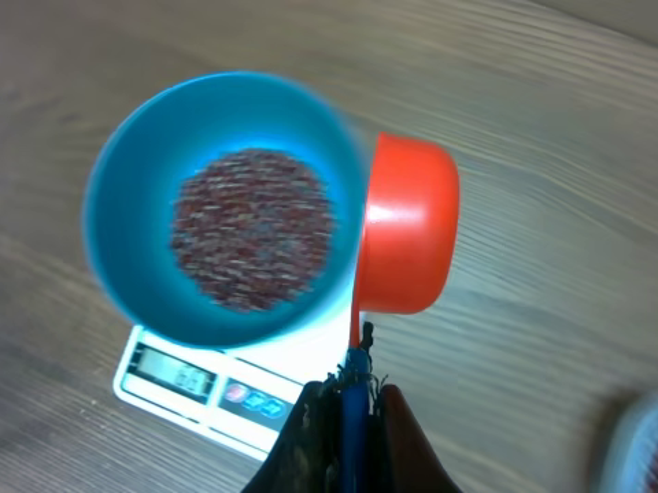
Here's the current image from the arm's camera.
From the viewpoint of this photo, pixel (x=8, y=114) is 41.4 centimeters away.
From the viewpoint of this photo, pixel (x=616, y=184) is 33.9 centimeters away.
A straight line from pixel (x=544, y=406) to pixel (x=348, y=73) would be 31.1 centimeters long.
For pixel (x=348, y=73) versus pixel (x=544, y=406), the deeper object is pixel (x=348, y=73).
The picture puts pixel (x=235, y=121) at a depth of 31.6 centimeters.
